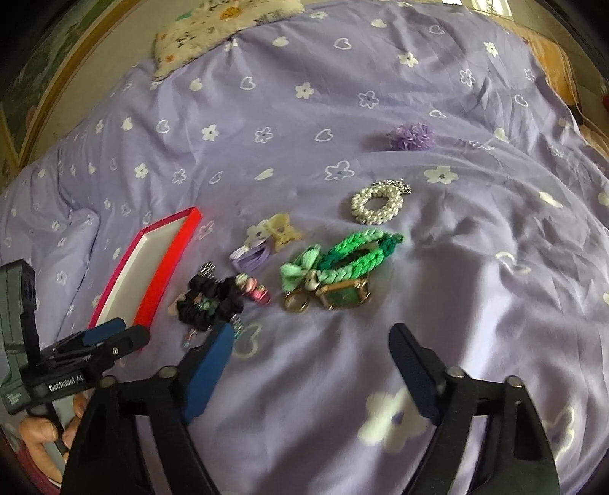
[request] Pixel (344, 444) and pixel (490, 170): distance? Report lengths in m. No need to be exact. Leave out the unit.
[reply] 0.33
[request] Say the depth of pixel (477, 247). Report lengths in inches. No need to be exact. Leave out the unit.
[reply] 6
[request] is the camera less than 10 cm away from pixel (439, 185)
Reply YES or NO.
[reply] NO
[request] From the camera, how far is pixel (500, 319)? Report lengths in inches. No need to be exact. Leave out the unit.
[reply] 5
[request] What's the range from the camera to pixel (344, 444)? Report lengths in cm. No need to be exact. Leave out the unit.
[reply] 10
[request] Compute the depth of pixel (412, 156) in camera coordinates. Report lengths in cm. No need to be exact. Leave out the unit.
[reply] 29
